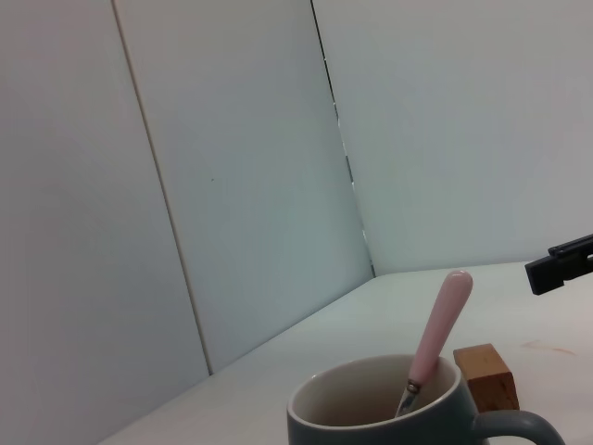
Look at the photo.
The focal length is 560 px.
Question: Of the surface at x=541, y=400 and the surface at x=384, y=304, is the latter farther from the camera?
Answer: yes

Question: I need to know which of the surface at x=308, y=210 and the surface at x=568, y=59 is farther from the camera. Answer in a sentence.
Answer: The surface at x=308, y=210 is farther.

Question: Could you estimate how far the surface at x=511, y=135 is from the camera? Tell me briefly.
Answer: Depth: 0.718 m.

Question: Guess how far the surface at x=486, y=312 is from the lens. Answer in a sentence.
Answer: It's about 0.586 m away.

Question: What distance is the surface at x=64, y=131 from the camera at? Tell me briefly.
Answer: 0.511 m or so.

Question: From the surface at x=486, y=312, how far is the surface at x=568, y=59? Tell me briefly.
Answer: ~0.315 m

